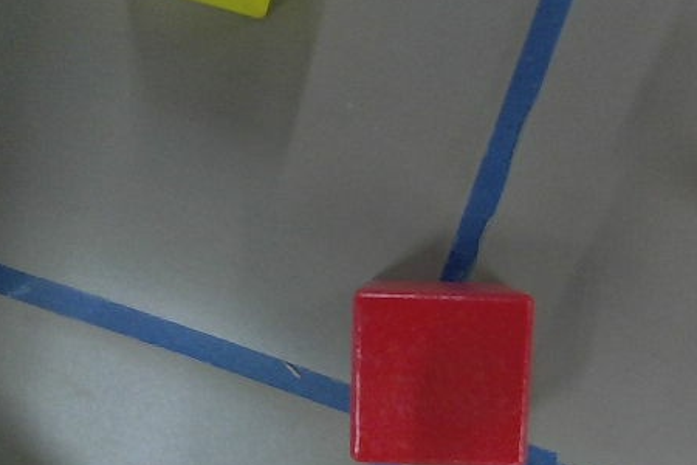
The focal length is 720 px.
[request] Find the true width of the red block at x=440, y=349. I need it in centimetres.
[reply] About 4.8 centimetres.
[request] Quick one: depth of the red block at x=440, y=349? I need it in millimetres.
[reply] About 197 millimetres.
